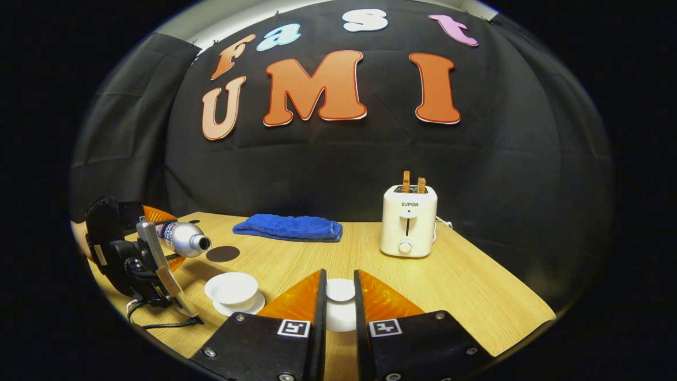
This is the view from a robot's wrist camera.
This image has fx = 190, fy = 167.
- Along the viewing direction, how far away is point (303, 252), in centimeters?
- 44.1 centimeters
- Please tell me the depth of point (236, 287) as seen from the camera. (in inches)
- 7.6 inches
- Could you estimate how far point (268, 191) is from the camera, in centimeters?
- 66.5 centimeters
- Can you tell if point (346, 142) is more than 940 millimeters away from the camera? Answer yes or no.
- no
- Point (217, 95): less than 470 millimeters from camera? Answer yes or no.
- no
